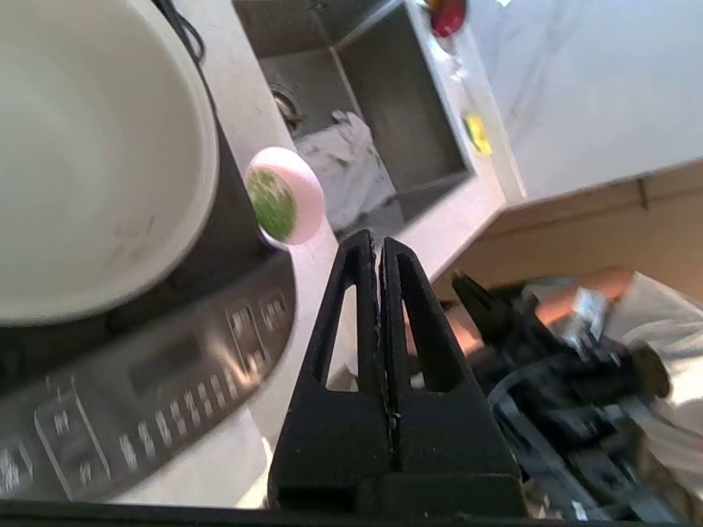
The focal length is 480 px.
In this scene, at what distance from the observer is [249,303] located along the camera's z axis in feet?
0.970

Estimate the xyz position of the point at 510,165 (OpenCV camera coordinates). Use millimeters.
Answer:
(357, -223, 1098)

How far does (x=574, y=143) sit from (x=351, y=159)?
478mm

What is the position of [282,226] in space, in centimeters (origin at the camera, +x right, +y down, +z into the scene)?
(-8.9, -4.7, 60.1)

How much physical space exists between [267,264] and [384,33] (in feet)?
2.964

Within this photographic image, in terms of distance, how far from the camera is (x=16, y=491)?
0.187 metres

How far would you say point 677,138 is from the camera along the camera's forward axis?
0.929 m

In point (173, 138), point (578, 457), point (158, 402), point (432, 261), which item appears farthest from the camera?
point (432, 261)

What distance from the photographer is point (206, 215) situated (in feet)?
1.007

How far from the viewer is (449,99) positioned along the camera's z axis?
1047 mm

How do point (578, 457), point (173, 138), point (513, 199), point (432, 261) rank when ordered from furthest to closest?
point (513, 199) > point (432, 261) > point (578, 457) > point (173, 138)

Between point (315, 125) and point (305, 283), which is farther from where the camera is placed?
point (315, 125)

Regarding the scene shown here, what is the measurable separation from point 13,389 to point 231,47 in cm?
53.0

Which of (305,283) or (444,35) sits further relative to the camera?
(444,35)

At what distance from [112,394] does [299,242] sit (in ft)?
1.269

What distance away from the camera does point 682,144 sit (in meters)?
0.928

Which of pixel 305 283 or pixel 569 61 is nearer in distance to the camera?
pixel 305 283

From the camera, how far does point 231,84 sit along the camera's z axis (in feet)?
1.940

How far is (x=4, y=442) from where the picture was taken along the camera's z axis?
18.9 cm

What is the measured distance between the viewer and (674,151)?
0.940 m

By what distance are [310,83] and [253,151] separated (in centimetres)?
52.1

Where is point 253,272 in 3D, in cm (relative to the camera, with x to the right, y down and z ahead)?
(-6.4, 0.6, 30.6)

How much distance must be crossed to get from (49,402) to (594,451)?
0.516 metres
